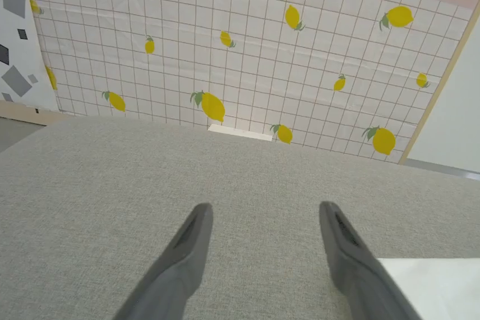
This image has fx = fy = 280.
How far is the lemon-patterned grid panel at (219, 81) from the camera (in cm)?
92.0
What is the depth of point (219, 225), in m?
0.278
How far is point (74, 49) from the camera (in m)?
0.879
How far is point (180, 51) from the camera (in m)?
0.851
